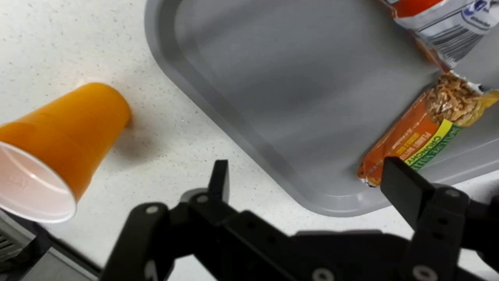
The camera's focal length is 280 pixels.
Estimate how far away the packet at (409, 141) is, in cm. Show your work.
Real size ≈ 12.2 cm
Edge pixels: (364, 182), (475, 84)
Size in pixels = sqrt((475 - 364)^2 + (182 - 84)^2) = 148 px
Depth = focal length * real size / size in pixels = 280 * 12.2 / 148 = 23.1 cm
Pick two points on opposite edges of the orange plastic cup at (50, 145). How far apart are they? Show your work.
Real size ≈ 13.0 cm
Edge pixels: (12, 212), (87, 84)
Size in pixels = sqrt((87 - 12)^2 + (212 - 84)^2) = 148 px
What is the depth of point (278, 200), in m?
0.358
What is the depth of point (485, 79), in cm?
22.7
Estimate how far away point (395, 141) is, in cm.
25.2
